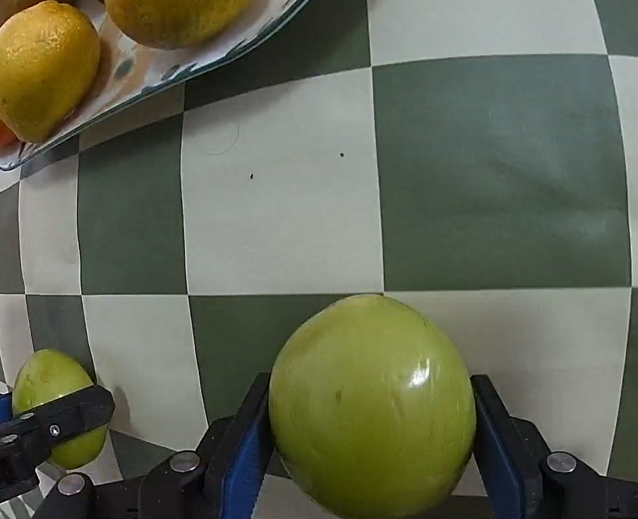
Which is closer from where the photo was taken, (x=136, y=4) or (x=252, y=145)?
(x=136, y=4)

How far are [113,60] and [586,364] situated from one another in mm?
226

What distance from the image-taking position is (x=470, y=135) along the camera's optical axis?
11.5 centimetres

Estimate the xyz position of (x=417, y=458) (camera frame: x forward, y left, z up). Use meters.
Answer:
(0.080, -0.021, -0.044)

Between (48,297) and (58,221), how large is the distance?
0.155 ft

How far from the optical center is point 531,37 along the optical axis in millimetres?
104

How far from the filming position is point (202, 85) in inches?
5.99

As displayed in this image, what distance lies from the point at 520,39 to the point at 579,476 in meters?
0.126

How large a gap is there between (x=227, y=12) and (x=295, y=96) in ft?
0.135

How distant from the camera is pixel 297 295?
141mm

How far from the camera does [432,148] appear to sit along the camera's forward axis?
120mm

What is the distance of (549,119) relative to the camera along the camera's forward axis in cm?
10.5

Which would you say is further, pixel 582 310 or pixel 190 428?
pixel 190 428

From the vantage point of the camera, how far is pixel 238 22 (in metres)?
0.125

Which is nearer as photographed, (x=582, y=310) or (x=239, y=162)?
(x=582, y=310)

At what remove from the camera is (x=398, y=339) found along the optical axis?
0.284ft

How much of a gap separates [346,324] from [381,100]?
76 mm

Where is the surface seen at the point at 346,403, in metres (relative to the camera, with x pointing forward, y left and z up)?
(0.084, -0.006, -0.031)

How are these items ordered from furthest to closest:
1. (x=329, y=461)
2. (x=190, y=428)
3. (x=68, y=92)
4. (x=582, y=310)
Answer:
(x=190, y=428) > (x=68, y=92) > (x=582, y=310) > (x=329, y=461)

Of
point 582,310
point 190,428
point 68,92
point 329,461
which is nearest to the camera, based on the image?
point 329,461

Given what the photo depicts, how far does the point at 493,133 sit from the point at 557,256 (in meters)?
0.043

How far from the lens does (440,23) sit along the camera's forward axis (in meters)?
0.116

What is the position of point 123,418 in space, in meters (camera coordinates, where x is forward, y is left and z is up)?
(0.186, 0.106, -0.082)
